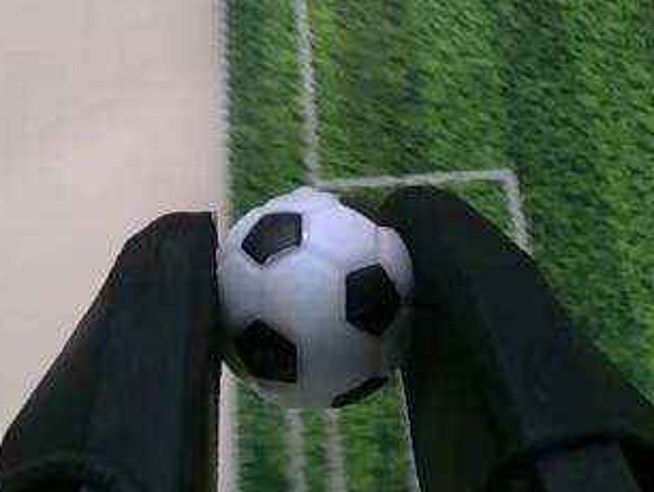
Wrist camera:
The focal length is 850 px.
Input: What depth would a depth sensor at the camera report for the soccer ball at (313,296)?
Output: Approx. 8.1 centimeters
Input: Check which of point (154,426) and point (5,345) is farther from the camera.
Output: Point (5,345)
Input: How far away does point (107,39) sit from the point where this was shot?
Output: Approx. 14.4 centimeters
